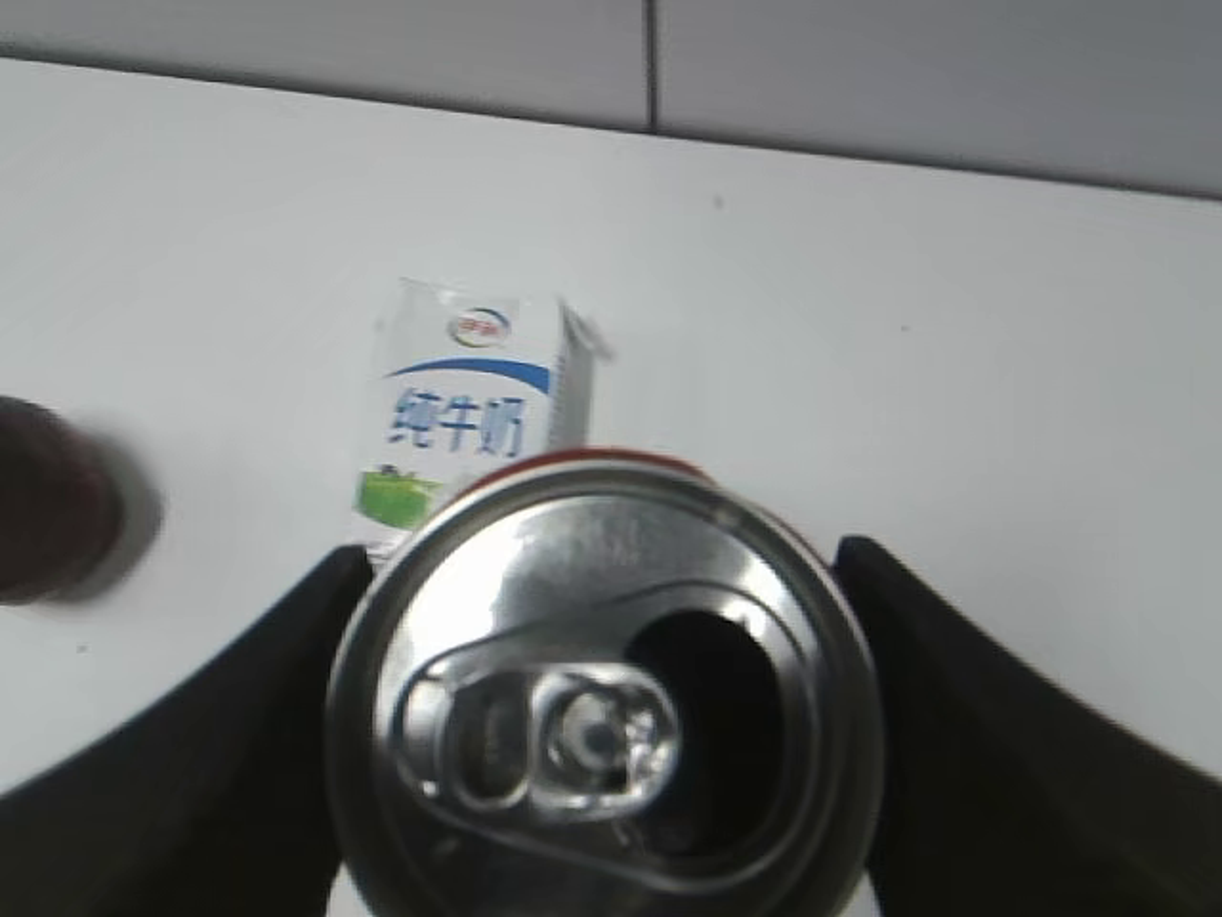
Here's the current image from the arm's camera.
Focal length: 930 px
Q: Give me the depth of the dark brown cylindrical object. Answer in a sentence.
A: That's 316mm.
